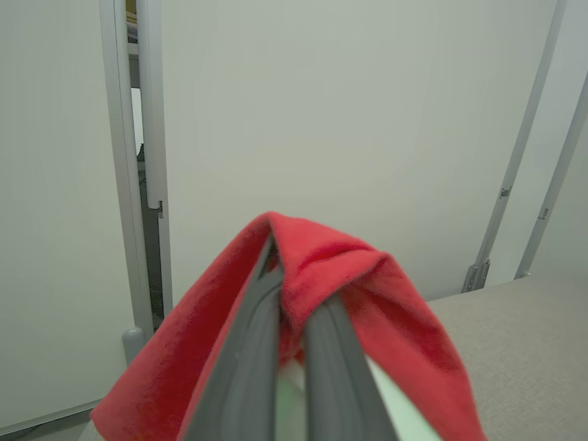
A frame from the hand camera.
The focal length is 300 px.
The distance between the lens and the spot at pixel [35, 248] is forty-six centimetres.
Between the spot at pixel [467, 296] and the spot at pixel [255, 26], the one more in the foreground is the spot at pixel [255, 26].
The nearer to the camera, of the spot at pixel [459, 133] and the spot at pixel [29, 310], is the spot at pixel [29, 310].
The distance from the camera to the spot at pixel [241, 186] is fifty-eight centimetres.
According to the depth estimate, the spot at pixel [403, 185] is seventy-seven centimetres from the camera.
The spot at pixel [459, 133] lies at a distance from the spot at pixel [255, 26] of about fifty-nine centimetres.
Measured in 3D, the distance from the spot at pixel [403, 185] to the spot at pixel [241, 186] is forty-three centimetres.
